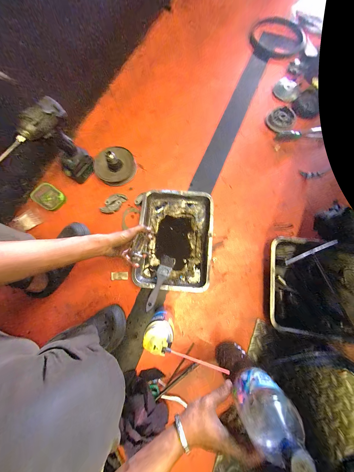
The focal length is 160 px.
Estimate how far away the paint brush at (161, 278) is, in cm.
50.9
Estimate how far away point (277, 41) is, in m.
0.838
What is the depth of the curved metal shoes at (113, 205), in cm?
61.5
